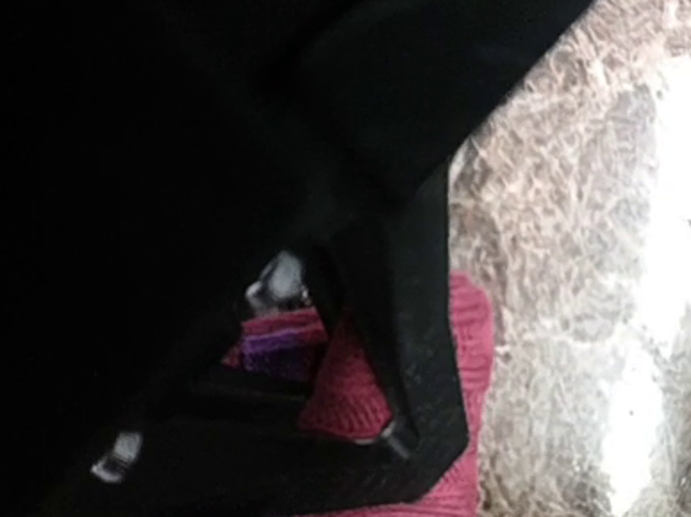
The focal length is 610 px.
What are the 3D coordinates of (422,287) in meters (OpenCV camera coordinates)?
(0.008, 0.003, 0.066)

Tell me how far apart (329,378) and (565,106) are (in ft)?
0.236

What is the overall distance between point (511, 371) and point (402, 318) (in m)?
0.053

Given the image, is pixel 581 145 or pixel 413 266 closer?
pixel 413 266

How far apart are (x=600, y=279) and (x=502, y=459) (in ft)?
0.130

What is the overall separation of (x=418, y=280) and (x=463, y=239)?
0.175ft

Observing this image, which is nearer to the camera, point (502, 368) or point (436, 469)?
point (436, 469)

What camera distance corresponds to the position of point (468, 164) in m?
0.117

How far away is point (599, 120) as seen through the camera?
112 millimetres

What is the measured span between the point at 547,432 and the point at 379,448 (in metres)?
0.043

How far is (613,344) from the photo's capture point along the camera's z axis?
10.8cm

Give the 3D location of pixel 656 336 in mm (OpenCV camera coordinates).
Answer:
(59, 15, 107)

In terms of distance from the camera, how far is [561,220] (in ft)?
0.368

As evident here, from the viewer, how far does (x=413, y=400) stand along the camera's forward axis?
80 millimetres

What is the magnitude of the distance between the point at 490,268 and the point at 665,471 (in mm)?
54

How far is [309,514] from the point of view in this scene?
0.081 metres

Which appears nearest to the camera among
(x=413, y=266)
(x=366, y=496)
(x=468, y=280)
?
(x=413, y=266)

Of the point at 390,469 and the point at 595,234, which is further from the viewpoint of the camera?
the point at 595,234

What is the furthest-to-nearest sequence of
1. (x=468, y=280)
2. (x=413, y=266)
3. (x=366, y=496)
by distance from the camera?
(x=468, y=280) → (x=366, y=496) → (x=413, y=266)

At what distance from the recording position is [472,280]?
0.378 feet

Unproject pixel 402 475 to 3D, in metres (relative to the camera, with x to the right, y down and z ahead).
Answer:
(0.008, 0.032, 0.087)

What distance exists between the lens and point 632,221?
10.9cm

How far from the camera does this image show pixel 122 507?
5.7 centimetres
